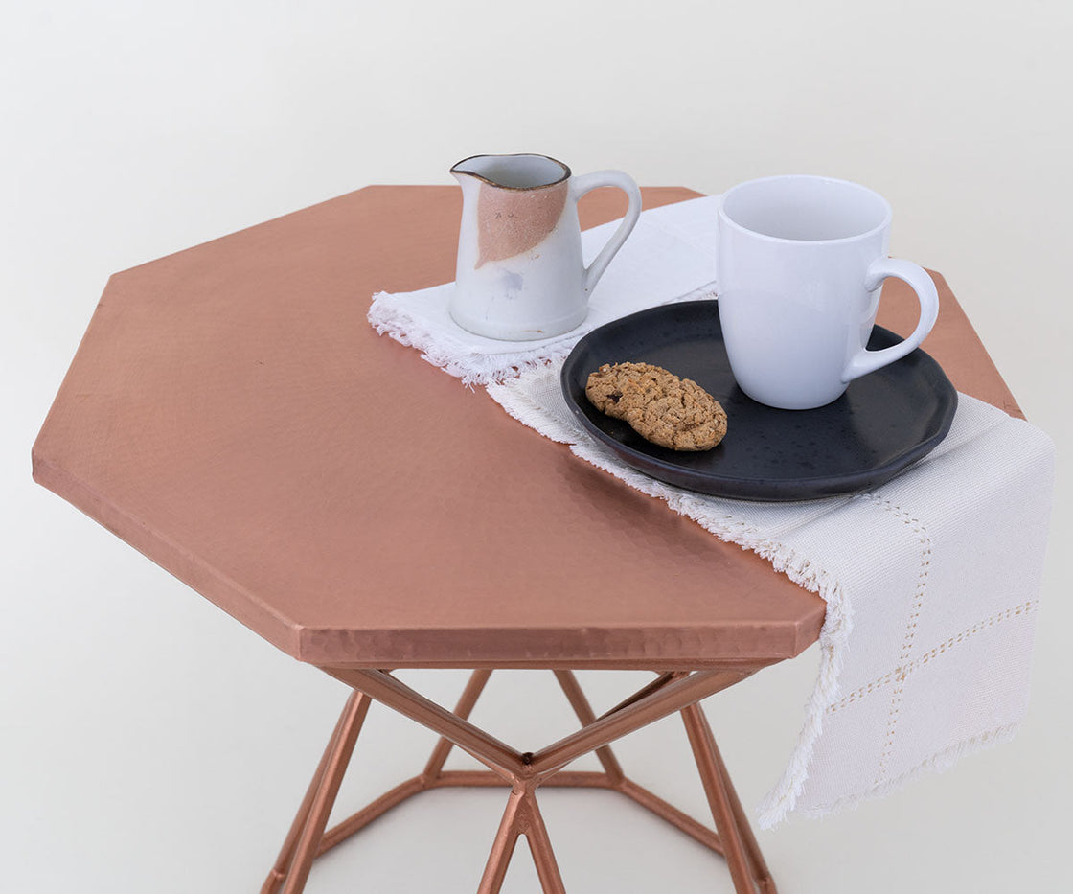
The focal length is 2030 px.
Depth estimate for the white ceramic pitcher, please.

About 43.1 inches

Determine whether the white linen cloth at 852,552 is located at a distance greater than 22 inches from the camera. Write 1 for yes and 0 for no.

1

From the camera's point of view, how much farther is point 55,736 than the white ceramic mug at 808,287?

About 20.2 inches

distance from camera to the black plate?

About 40.0 inches

